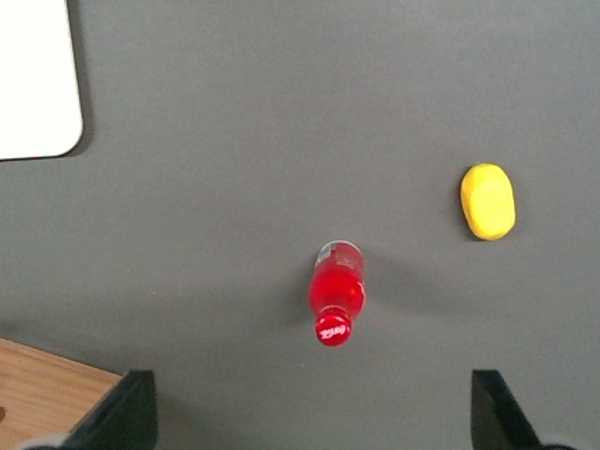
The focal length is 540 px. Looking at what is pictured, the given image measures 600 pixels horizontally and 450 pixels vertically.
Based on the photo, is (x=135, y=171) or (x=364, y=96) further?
(x=135, y=171)

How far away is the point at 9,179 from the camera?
0.617 m

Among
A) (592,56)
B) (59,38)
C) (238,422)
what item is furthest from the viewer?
(238,422)

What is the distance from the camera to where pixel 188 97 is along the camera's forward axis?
0.579 meters

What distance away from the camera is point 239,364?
0.638 meters

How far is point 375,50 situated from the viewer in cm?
55.1

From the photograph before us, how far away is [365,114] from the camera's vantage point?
22.26 inches

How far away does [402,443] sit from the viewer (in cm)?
64.0

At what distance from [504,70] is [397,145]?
5.42 inches

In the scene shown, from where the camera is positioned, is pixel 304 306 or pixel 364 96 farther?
pixel 304 306

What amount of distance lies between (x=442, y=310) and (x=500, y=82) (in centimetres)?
25.9

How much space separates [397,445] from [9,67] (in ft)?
2.005

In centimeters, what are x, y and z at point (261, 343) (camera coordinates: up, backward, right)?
(-13.6, -63.0, -4.3)

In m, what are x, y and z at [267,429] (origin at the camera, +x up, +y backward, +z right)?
(-0.243, -0.652, -0.037)

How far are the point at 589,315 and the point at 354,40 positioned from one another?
405 mm

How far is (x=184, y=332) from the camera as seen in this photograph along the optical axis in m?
0.636

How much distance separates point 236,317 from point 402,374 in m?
0.202

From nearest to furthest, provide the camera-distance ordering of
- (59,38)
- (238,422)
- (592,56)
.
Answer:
(592,56) → (59,38) → (238,422)

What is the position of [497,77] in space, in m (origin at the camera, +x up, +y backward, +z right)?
(0.157, -0.545, 0.210)

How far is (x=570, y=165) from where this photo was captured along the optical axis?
0.556 metres

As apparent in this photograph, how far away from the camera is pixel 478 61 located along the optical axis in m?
0.543

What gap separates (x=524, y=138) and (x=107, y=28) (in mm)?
460

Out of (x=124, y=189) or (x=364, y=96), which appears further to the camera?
(x=124, y=189)
